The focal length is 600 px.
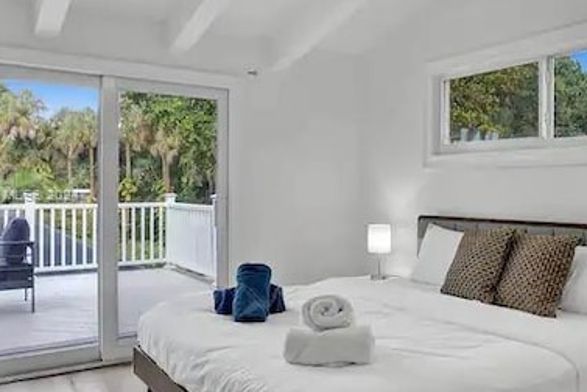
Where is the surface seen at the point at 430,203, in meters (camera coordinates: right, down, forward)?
(1.10, 0.06, 4.70)

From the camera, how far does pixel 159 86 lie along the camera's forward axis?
185 inches

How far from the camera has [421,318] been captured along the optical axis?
304 centimetres

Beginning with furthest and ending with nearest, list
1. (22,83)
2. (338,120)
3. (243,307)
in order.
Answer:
(338,120)
(22,83)
(243,307)

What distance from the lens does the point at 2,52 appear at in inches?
162

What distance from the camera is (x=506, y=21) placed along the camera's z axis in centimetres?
404

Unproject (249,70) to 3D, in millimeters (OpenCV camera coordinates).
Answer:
(-343, -1022, 4962)

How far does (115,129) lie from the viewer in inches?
178

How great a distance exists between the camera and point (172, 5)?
4.41 m

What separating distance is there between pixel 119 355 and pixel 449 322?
265cm

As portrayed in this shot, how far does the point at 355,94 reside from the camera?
5.50m

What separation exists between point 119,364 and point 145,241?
90 cm

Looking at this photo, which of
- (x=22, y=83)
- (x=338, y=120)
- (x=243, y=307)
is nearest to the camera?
(x=243, y=307)

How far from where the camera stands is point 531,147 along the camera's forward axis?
395cm

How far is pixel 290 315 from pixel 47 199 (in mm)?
2153

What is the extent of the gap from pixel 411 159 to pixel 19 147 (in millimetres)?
2880

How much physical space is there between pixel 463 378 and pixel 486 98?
2806 mm

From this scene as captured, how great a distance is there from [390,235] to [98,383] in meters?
2.36

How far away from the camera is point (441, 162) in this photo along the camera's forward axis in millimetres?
4601

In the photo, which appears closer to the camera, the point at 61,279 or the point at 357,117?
the point at 61,279

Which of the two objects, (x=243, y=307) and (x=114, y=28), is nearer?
(x=243, y=307)

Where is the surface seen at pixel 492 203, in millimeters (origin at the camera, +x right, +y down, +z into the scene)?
(1423, 50, 4145)

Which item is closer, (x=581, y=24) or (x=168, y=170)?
(x=581, y=24)
